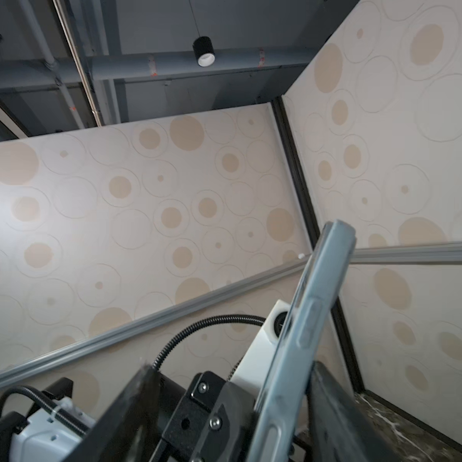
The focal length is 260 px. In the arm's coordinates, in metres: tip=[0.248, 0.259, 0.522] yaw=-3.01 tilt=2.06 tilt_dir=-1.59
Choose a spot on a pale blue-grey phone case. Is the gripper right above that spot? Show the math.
Pale blue-grey phone case: pixel (307, 328)
Going straight down, the gripper lands at: (247, 438)
Error right in the image ≈ 0.030 m
Error up in the image ≈ -0.003 m
Image right, in the arm's axes = (cos(yaw), sin(yaw)) = (cos(-3.01), sin(-3.01)) = (-0.991, -0.131)
Image up, in the arm's axes = (-sin(yaw), cos(yaw)) = (0.131, -0.991)
Move = error right × image right + error up × image up = 0.030 × (-0.991, -0.131) + (-0.003) × (0.131, -0.991) = (-0.030, -0.001) m
Goal = tip + move = (0.248, 0.259) + (-0.030, -0.001) = (0.218, 0.258) m
Length of the move = √((-0.030)² + (-0.001)²) = 0.030 m
Lined up (within 0.02 m)? 0.030 ≥ 0.02, so no
